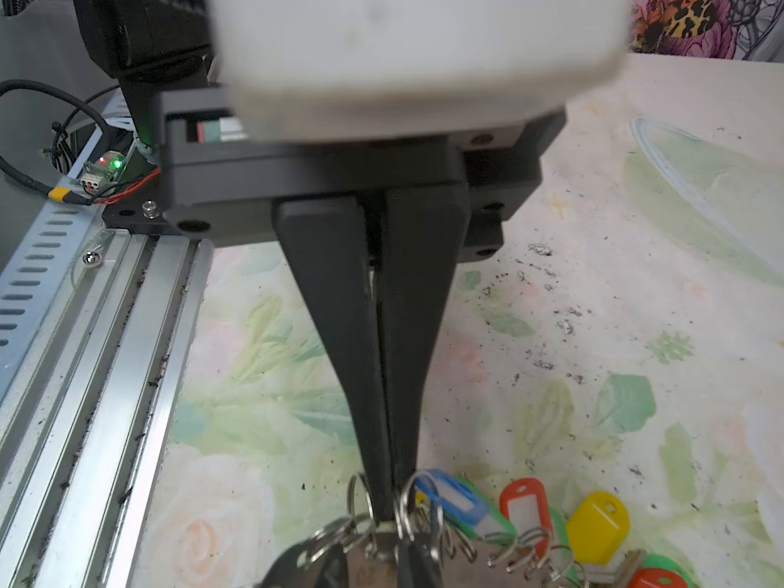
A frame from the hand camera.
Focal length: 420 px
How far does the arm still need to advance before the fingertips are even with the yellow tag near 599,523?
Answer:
77 millimetres
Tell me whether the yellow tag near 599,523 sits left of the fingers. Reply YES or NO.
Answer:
NO
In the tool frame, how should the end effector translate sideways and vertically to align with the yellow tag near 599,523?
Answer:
right by 110 millimetres; down by 83 millimetres
